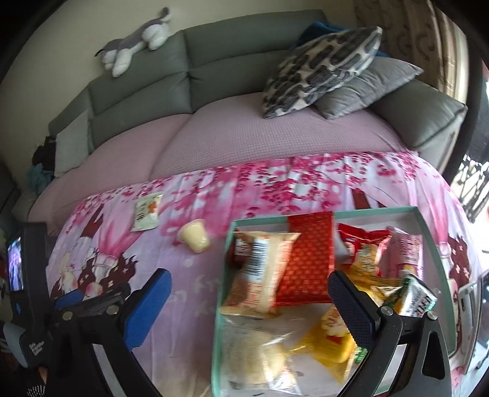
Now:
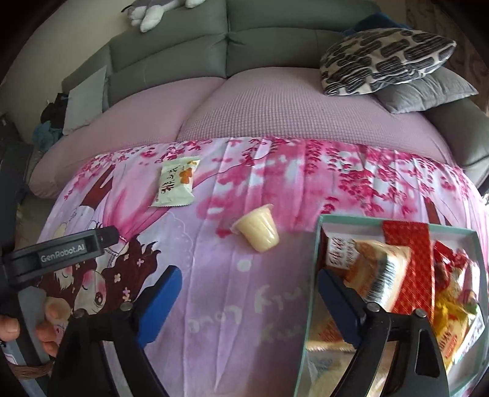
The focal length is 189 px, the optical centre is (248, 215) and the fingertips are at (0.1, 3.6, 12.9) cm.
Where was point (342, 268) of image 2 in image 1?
[246, 255]
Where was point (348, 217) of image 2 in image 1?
[255, 219]
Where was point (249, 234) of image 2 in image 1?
[187, 242]
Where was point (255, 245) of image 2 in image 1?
[193, 249]
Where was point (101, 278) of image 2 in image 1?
[99, 286]
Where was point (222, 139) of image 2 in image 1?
[180, 175]
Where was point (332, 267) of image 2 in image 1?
[239, 255]
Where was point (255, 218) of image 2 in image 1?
[187, 230]
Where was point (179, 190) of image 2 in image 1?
[148, 218]
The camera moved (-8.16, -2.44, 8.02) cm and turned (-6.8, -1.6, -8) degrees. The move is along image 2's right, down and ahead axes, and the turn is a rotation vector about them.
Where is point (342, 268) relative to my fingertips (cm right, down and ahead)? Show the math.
In image 1: (246, 255)
Lens distortion: too large to triangulate
Depth ≈ 14.4 cm
Right of the camera ≈ 8.2 cm
Down from the camera ≈ 4.6 cm
Offset = (right, down, depth) − fingertips = (8.2, 4.6, 14.4) − (0.1, 3.6, 12.9) = (8.1, 1.0, 1.5) cm
Between the fingers? no
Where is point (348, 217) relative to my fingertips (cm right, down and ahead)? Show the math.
In image 1: (255, 219)
Lens distortion: too large to triangulate
Depth ≈ 16.8 cm
Right of the camera ≈ 10.0 cm
Down from the camera ≈ 0.2 cm
Offset = (right, down, depth) − fingertips = (10.0, 0.2, 16.8) − (0.1, 3.6, 12.9) = (9.9, -3.4, 3.9) cm
Between the fingers? no
